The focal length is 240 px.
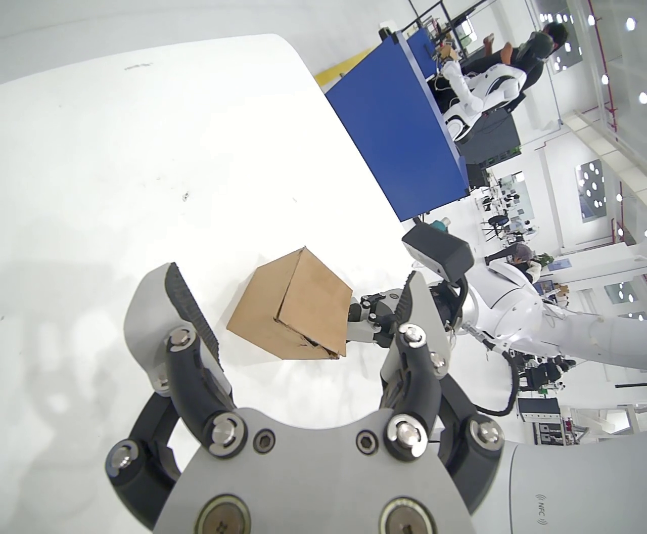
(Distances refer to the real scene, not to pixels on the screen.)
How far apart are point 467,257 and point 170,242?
27.6 centimetres

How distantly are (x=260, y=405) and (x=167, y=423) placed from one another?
19.1cm

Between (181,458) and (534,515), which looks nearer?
(181,458)

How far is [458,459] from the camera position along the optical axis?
0.217 ft

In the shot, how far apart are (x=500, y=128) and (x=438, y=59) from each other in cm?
301.7

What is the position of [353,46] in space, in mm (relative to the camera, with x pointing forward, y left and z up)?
(2770, -460, 2728)

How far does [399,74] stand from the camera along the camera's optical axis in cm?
74.3

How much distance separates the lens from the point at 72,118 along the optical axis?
180 mm

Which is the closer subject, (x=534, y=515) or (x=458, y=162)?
(x=534, y=515)

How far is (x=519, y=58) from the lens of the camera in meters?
1.563

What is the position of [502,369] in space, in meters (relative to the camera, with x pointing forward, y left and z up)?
(4.684, -3.784, -1.949)

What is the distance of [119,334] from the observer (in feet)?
0.576

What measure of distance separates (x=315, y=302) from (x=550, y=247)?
7.534 meters

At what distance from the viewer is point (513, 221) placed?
17.780 ft

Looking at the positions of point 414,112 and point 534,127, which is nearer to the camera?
point 414,112

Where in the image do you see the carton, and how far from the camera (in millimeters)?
[293,314], 200 millimeters

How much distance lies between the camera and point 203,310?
0.743ft

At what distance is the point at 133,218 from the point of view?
200 mm
